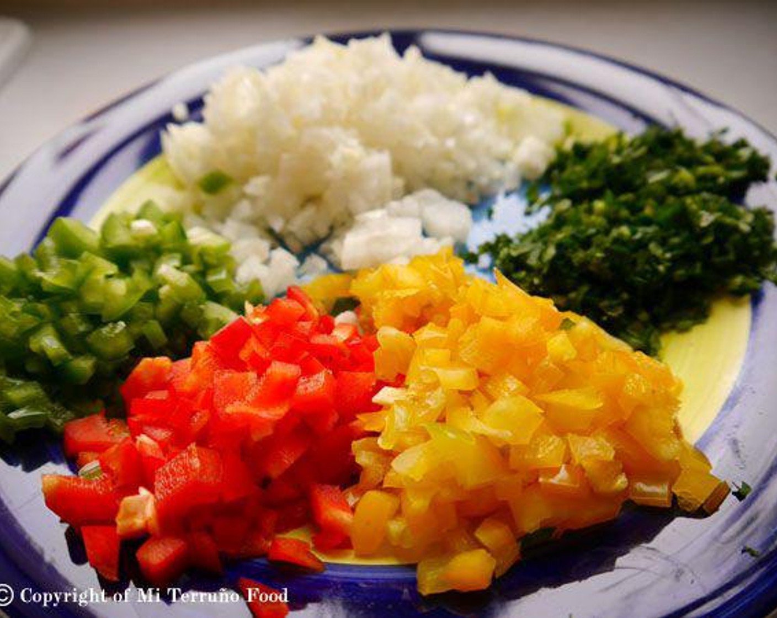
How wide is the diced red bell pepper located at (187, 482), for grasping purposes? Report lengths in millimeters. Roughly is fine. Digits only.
13

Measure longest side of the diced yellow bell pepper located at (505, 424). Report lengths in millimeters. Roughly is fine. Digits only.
98

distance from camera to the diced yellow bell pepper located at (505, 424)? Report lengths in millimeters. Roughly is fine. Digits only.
270

